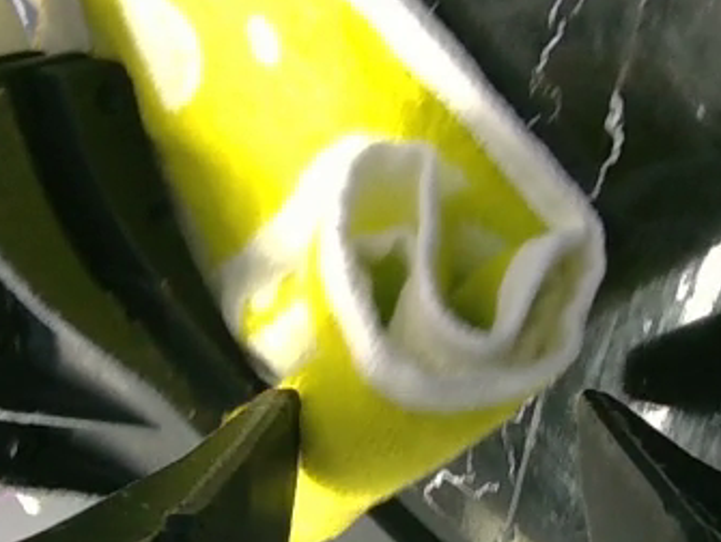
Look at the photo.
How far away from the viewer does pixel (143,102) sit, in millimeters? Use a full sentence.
Pixel (143,102) lies at roughly 215 mm from the camera.
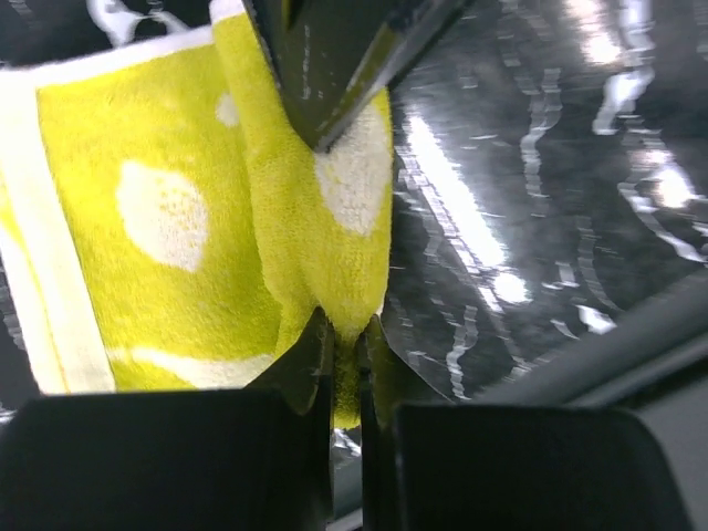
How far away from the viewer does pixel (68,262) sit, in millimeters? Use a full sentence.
Pixel (68,262) lies at roughly 160 mm from the camera.
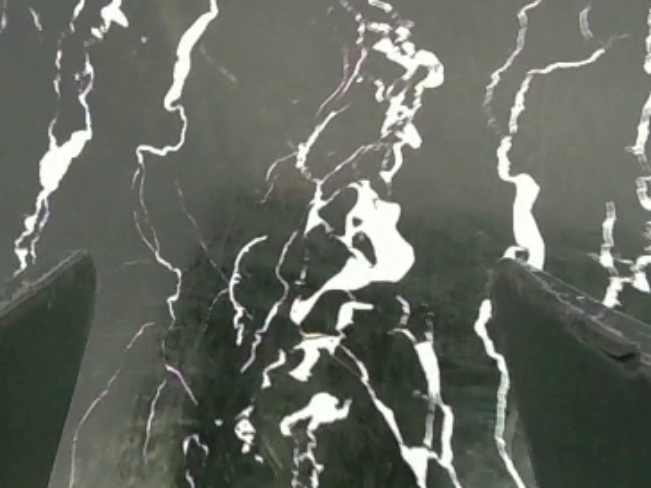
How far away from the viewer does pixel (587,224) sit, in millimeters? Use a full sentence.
Pixel (587,224) lies at roughly 258 mm from the camera.
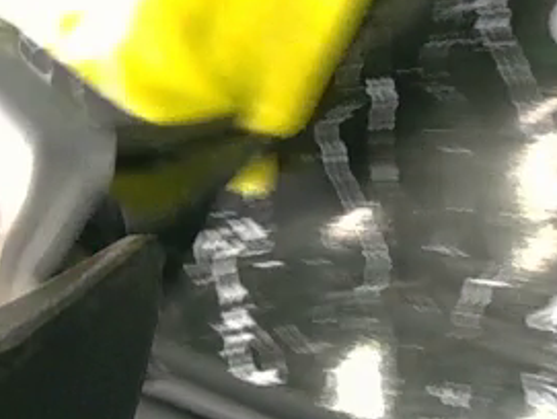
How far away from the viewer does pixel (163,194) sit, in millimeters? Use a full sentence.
Pixel (163,194) lies at roughly 245 mm from the camera.
